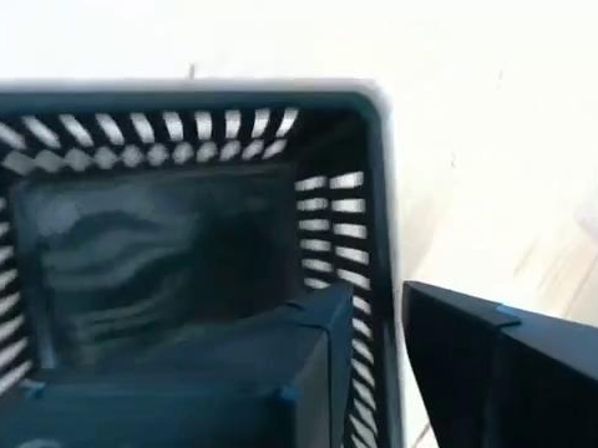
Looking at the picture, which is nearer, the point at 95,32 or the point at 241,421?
the point at 241,421

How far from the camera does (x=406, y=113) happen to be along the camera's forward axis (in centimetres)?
16.4

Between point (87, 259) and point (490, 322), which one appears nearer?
point (490, 322)

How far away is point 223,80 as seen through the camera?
142mm

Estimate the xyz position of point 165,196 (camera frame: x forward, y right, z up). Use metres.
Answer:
(0.137, -0.043, 0.009)

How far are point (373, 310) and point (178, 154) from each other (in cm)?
7.5

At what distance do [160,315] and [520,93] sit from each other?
0.592 feet

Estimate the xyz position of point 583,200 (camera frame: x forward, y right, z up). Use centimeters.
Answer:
(20.2, 15.3, 1.2)

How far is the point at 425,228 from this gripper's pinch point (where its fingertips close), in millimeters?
77

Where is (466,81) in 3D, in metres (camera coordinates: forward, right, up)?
(0.170, 0.073, 0.062)

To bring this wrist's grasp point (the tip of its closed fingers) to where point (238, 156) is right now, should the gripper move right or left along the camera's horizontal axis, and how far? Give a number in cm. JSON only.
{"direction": "left", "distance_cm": 4.0}

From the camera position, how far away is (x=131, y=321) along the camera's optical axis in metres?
0.139

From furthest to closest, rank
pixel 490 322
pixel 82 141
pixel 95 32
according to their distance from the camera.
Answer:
pixel 95 32
pixel 82 141
pixel 490 322

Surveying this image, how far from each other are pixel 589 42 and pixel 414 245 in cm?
13.9

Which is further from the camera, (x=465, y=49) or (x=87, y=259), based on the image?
(x=465, y=49)

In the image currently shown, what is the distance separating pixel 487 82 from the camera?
17.4 centimetres

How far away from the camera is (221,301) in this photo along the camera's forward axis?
0.147 meters

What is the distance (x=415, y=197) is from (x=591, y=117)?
4.45 inches

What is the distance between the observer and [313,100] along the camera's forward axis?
0.329ft

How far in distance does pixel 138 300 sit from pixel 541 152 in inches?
7.45

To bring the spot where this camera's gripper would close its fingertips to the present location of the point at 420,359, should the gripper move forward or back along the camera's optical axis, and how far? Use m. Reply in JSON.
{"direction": "back", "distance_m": 0.027}

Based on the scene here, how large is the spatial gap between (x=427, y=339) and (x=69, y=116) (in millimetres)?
89

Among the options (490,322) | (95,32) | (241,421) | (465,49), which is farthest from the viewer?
(465,49)

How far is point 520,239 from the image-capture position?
7.55 inches

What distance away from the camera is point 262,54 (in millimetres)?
144

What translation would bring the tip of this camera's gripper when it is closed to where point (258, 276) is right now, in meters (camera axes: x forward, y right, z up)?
(0.041, -0.035, 0.001)

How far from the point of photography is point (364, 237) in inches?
4.44
